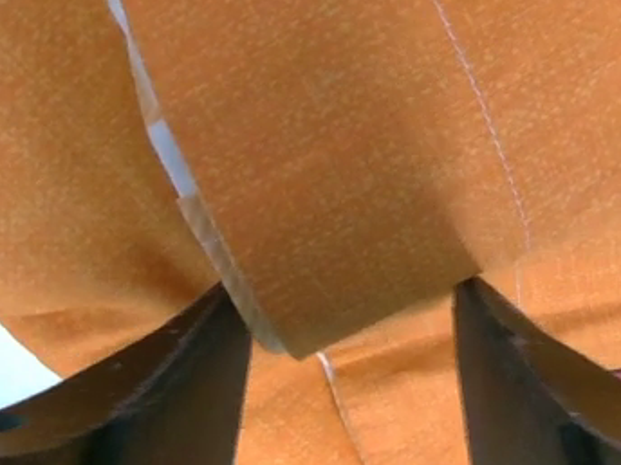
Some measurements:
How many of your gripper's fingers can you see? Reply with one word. Two
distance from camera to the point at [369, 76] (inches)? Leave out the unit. 4.6
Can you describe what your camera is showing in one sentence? A close-up of orange fabric with pale seam lines, part of it folded or layered over the rest, with two dark, blurry gripper fingers at the bottom.
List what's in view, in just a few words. Orange fabric, dark gripper fingers, a bit of pale background
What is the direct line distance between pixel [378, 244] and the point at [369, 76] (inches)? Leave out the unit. 1.2
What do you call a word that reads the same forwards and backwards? It's called a palindrome.
